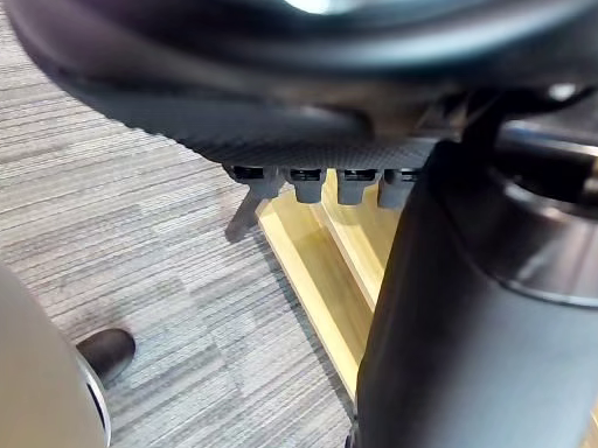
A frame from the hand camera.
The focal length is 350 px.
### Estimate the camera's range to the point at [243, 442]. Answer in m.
approximately 0.521 metres

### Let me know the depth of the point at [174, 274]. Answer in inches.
approximately 21.5 inches

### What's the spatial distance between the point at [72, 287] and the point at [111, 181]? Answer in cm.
approximately 16.0 centimetres

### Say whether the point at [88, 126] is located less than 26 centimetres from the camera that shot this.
no

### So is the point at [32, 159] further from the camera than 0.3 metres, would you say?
yes

